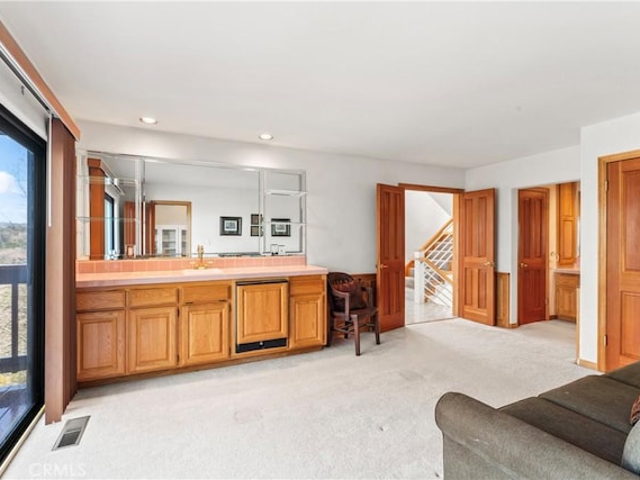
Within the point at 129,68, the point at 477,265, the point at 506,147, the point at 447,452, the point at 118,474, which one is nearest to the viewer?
the point at 447,452

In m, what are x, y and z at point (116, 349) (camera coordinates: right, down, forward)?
(-1.72, 0.92, 2.79)

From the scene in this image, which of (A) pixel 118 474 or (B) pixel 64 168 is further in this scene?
(B) pixel 64 168

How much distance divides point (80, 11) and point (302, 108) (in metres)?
1.60

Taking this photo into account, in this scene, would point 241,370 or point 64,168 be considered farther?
point 241,370

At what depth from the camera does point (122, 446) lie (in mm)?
2000

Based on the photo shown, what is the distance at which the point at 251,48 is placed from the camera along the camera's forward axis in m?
1.96

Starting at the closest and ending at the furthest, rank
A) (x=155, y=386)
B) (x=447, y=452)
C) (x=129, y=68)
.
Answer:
1. (x=447, y=452)
2. (x=129, y=68)
3. (x=155, y=386)

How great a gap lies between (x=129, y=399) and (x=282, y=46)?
278 centimetres

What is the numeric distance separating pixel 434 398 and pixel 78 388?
9.55 ft

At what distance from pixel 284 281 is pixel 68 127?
2.17 meters

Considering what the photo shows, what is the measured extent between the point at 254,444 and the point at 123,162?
290 cm

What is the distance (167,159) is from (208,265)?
122 centimetres

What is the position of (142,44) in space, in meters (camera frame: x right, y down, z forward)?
(-1.03, -1.13, 1.92)

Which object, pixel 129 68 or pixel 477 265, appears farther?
pixel 477 265

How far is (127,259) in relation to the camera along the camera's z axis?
3340 millimetres

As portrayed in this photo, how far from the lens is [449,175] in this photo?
5315mm

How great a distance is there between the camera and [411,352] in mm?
3699

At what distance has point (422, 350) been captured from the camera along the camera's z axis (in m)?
3.77

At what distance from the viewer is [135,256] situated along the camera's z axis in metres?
3.39

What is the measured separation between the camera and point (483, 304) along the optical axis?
5.02 meters

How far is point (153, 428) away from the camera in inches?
86.4

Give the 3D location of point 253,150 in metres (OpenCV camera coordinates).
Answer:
(-0.79, -1.07, 3.94)
